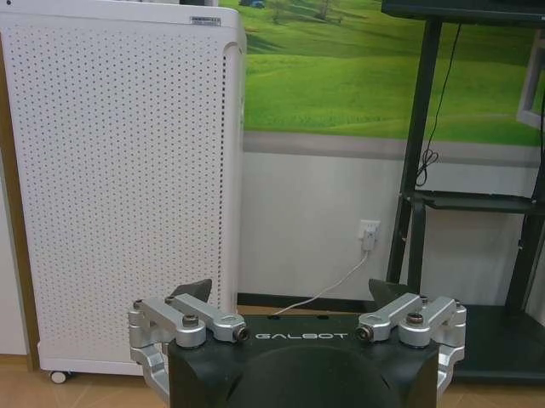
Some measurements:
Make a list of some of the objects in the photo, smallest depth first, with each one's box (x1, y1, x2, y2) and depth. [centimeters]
white perforated air purifier: [0, 0, 245, 374]; 81.5 cm
black metal stand: [387, 19, 545, 383]; 120.2 cm
green landscape picture: [221, 0, 538, 145]; 126.6 cm
black cable: [416, 24, 462, 187]; 132.4 cm
white power plug: [358, 220, 380, 251]; 140.7 cm

